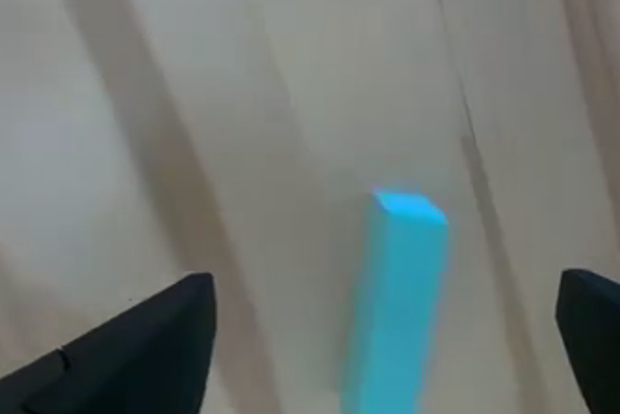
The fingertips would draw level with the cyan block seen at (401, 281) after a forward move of 1.5 in.
